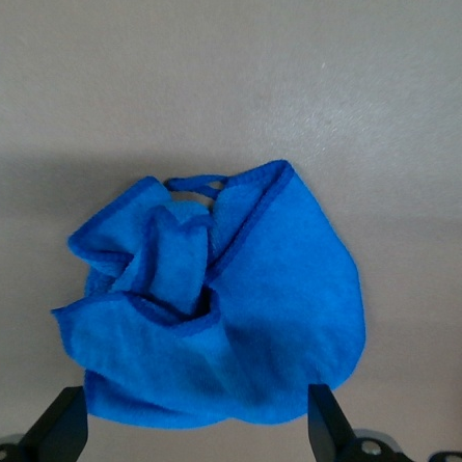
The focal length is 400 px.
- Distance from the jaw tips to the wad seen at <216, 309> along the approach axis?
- 1 cm
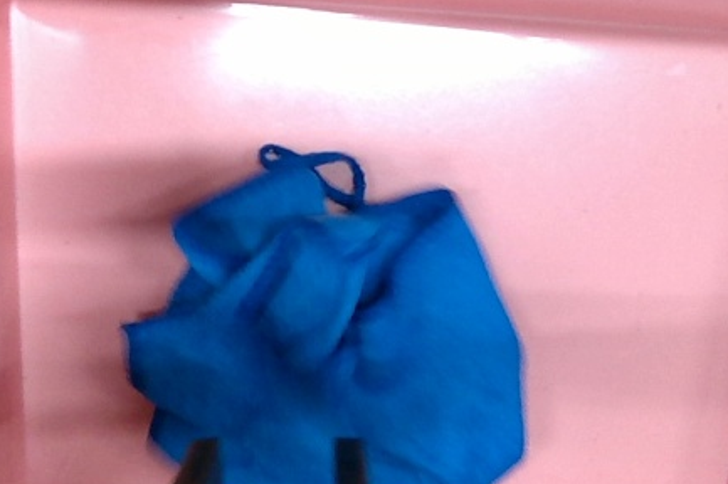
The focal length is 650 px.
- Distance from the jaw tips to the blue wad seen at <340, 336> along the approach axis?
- 8 cm
